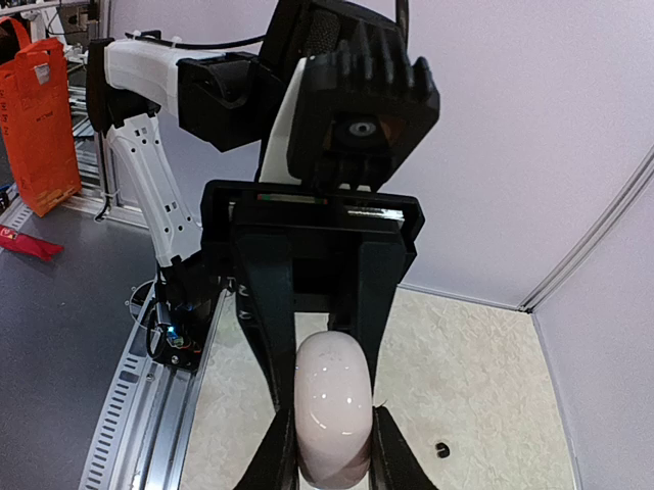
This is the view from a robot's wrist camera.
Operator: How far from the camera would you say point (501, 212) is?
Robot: 62.5cm
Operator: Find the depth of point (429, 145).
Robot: 54.1cm
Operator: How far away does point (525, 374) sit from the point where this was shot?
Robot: 62.3cm
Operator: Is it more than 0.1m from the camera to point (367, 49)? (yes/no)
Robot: No
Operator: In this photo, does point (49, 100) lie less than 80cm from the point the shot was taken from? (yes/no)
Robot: Yes
